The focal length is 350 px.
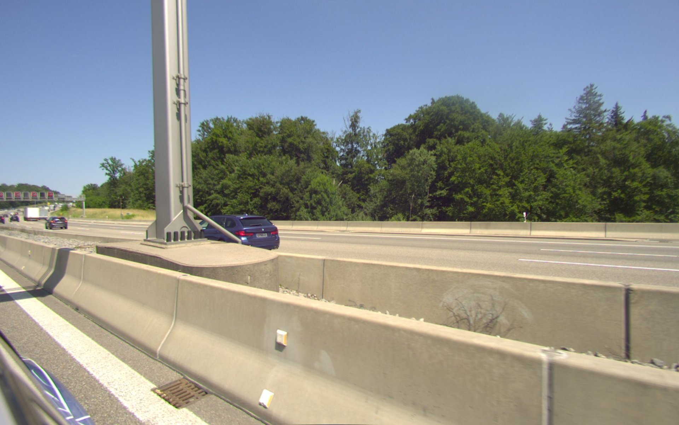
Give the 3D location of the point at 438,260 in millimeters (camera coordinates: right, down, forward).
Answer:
(3288, 1485, 11092)

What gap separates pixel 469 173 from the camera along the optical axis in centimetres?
5224

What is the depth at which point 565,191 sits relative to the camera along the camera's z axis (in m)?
45.6

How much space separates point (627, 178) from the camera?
139ft

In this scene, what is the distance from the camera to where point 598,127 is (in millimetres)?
50559

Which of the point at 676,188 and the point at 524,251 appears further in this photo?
the point at 676,188

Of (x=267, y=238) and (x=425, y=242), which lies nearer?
(x=267, y=238)

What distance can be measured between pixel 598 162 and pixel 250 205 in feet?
181

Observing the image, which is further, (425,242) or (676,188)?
(676,188)

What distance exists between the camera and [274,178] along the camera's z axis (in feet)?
213

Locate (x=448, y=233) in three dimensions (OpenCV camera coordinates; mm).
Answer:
(7714, 1450, 23833)

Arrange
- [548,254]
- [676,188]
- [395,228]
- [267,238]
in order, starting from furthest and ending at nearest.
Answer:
[676,188]
[395,228]
[548,254]
[267,238]

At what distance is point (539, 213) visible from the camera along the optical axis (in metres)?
48.0

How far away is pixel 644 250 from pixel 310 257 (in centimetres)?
1218

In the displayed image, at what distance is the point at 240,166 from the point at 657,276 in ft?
222

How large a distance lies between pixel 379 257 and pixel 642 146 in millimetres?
47730

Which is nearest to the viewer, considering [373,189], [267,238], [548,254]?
[267,238]

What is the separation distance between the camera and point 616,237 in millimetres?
17849

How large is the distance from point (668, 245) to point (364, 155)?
2580 inches

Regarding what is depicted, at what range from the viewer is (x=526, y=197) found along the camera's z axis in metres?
46.8

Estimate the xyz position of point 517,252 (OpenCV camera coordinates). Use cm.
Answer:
(666, 145, 1282)

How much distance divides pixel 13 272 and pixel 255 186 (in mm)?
57084

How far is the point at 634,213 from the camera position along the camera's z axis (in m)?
41.7
